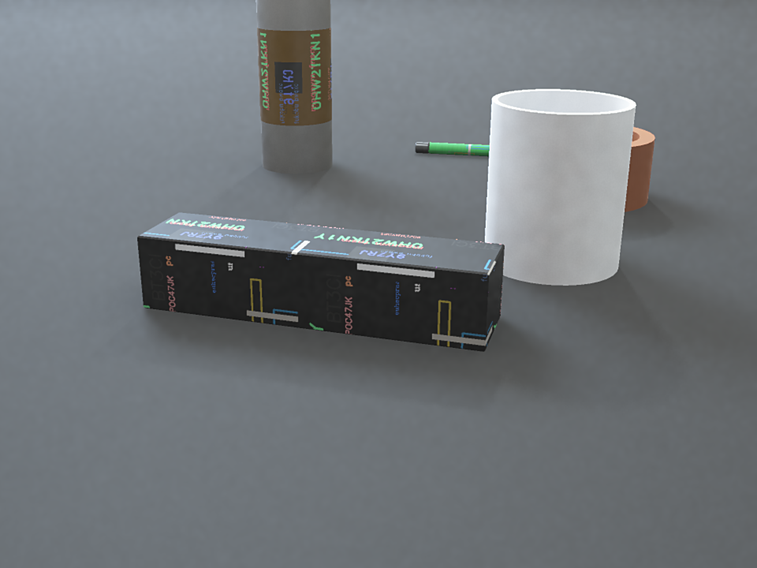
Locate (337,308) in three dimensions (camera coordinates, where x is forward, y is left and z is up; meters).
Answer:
(0.460, 0.020, -0.012)

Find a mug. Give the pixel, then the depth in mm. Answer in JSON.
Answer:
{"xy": [558, 184], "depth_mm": 510}

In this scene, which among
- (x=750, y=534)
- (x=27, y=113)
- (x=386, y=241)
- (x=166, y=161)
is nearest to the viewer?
(x=750, y=534)

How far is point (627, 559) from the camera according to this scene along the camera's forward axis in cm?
30.0

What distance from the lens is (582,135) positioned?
499 millimetres

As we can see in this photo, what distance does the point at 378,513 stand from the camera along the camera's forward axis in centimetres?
32.3

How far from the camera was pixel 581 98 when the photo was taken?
565mm

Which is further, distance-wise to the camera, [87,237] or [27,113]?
[27,113]

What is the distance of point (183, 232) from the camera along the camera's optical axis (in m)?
0.486

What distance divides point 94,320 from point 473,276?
7.82 inches

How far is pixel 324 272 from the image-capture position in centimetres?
45.6

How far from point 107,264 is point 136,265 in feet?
0.057

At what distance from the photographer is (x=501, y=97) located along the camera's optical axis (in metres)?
0.549

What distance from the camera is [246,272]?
468 millimetres

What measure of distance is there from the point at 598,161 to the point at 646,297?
8.1 cm

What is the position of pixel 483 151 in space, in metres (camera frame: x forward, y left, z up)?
(0.823, -0.094, 0.119)

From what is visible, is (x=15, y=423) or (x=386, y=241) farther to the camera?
(x=386, y=241)

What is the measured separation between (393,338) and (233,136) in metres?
0.496
